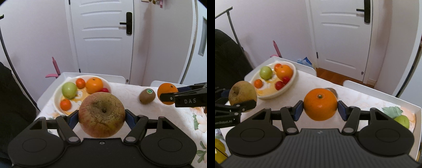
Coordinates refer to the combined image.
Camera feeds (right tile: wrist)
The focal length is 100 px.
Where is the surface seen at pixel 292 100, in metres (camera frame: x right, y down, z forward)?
(-0.083, 0.062, 0.279)

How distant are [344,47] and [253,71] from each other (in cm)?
103.6

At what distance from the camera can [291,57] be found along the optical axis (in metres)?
1.138

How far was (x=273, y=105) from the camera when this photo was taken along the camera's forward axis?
0.270 meters

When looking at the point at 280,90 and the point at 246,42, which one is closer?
the point at 280,90

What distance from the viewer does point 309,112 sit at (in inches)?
4.93

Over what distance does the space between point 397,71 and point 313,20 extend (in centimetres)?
115.7

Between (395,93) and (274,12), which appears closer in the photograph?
(395,93)

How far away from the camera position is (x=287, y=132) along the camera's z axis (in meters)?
0.054

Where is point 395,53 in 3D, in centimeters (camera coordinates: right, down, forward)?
(38.7, -13.7, 36.7)

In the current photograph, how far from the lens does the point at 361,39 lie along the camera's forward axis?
3.031 ft

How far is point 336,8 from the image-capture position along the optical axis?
2.715 feet

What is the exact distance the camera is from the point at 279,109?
0.259 meters

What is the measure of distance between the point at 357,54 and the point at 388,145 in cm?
117.0

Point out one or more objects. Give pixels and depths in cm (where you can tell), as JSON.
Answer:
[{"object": "green apple", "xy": [265, 72], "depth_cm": 32.9}, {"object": "bowl", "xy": [291, 83], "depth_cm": 31.2}, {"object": "green fruit", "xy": [402, 121]}]

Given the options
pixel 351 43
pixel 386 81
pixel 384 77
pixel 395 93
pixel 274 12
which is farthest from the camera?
pixel 351 43

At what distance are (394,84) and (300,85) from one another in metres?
0.353

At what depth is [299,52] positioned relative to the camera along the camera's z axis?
1.223 m
